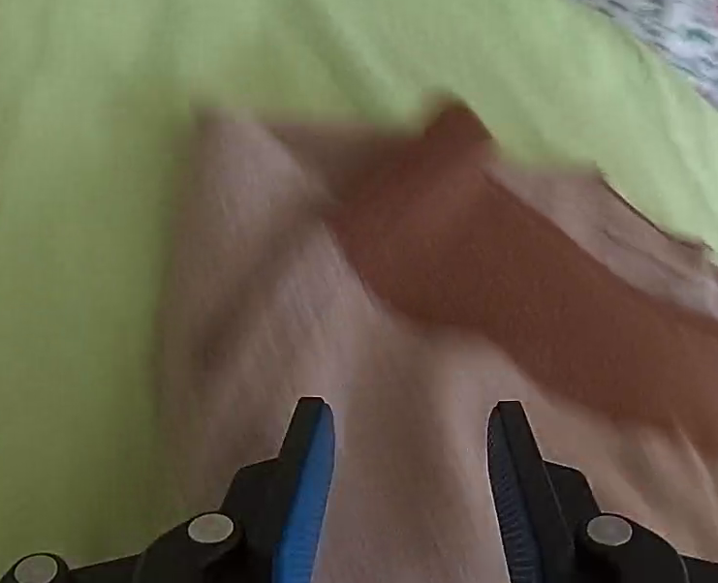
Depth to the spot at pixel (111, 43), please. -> Approximately 19.6 cm.
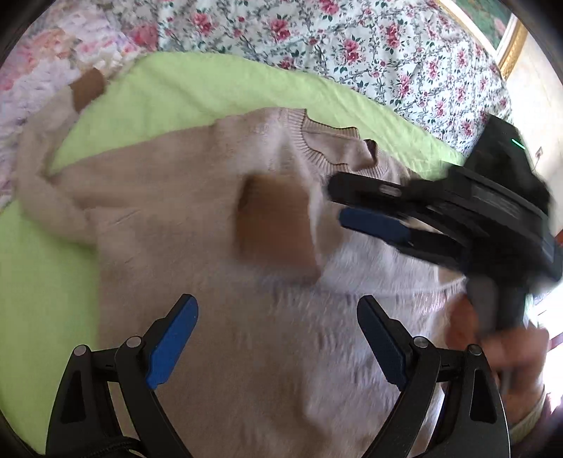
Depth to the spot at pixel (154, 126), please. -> Approximately 22.5 cm.
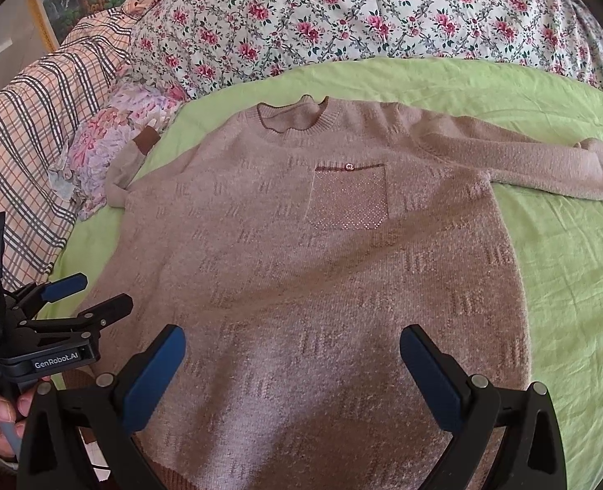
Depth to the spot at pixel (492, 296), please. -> Approximately 13.2 cm.
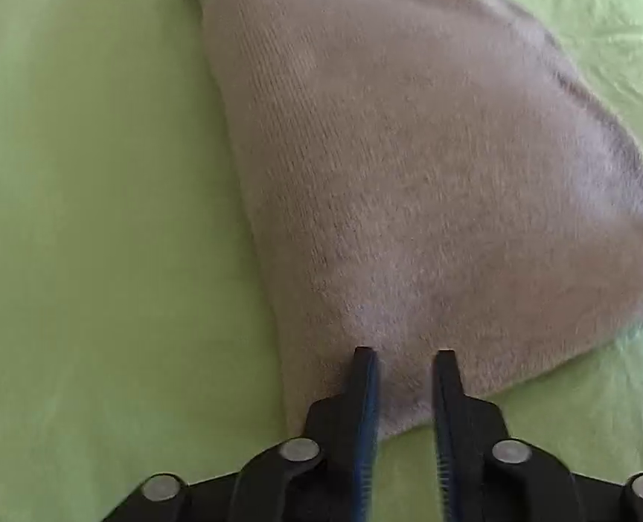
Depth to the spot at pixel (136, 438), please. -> Approximately 13.9 cm.
